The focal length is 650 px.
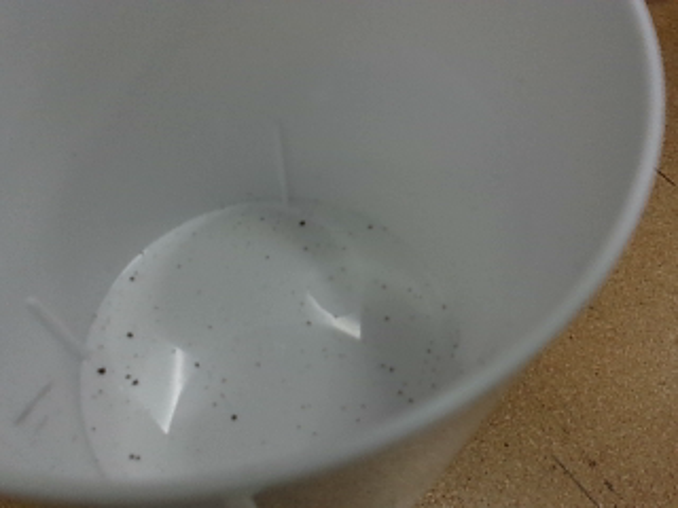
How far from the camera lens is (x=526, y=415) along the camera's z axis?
0.342m

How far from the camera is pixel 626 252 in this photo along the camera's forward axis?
396mm

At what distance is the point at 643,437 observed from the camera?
0.338 m

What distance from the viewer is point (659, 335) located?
1.204 feet

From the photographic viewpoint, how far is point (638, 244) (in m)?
0.399

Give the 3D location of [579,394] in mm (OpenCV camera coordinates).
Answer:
(123, 76, 349)

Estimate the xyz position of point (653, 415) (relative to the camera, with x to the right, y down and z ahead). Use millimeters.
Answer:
(160, 85, 343)

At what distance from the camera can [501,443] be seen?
33.4 centimetres

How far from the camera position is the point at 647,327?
0.370 m

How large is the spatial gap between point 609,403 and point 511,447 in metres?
0.060

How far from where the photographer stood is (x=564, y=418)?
0.342m

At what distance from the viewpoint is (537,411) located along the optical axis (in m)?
0.343

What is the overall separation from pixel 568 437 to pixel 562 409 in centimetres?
1.4

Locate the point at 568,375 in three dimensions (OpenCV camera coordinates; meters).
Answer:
(0.119, 0.066, 0.354)

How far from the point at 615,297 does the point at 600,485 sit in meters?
0.109

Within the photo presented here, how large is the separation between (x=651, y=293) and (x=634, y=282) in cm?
1.1
